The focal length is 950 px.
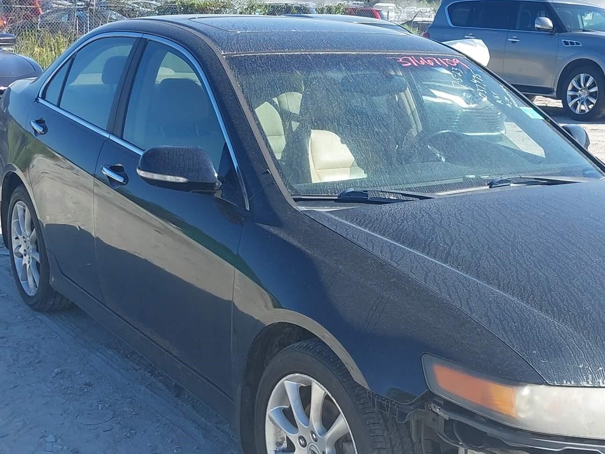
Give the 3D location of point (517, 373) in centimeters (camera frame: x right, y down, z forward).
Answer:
(59, 40, 257)

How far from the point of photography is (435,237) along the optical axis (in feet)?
10.6

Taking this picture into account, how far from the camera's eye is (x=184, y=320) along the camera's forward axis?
12.5 feet

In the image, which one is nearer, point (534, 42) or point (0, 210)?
point (0, 210)

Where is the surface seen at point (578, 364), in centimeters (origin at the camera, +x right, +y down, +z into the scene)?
(78, 39, 262)

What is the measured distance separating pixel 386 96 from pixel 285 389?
1.39 m

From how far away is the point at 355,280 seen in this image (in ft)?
9.89

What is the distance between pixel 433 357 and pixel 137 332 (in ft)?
6.21

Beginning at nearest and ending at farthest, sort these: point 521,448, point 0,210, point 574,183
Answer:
point 521,448 → point 574,183 → point 0,210

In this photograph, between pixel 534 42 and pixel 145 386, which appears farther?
pixel 534 42

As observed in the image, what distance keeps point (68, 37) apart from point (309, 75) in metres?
17.0

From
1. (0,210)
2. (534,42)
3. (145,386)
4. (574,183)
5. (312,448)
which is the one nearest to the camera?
(312,448)

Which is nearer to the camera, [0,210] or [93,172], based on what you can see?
[93,172]

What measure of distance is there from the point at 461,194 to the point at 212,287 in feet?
3.33

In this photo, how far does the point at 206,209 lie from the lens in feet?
12.0

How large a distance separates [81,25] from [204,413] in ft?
67.0

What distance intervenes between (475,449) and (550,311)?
0.51 meters

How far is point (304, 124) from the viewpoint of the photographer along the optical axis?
374cm

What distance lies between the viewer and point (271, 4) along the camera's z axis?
4379cm

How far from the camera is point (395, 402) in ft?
8.93

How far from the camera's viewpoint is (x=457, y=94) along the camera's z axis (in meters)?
4.30

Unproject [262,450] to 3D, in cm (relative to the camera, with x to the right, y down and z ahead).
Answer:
(-14, 80, 339)

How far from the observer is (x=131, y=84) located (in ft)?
14.6
